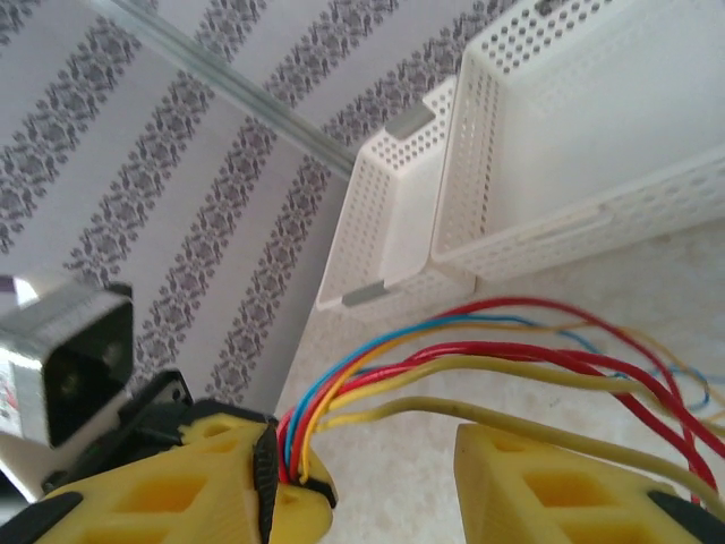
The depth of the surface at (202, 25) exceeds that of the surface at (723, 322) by 44 cm.
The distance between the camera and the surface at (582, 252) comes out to 38 cm.
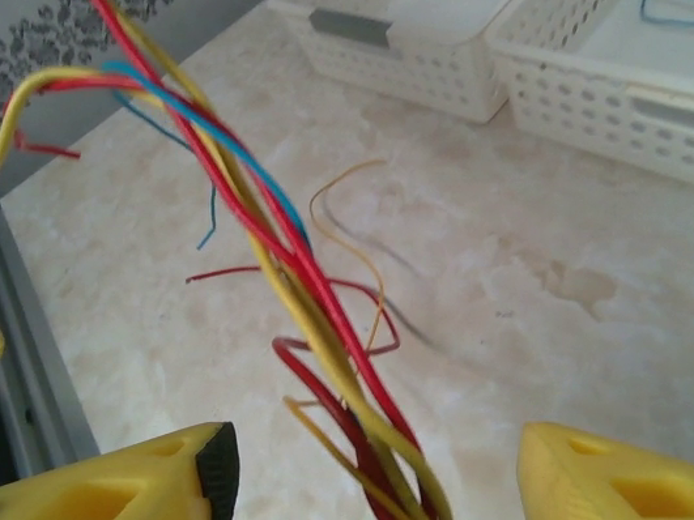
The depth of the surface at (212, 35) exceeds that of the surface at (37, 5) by 12 cm.
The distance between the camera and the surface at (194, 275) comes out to 40 cm.
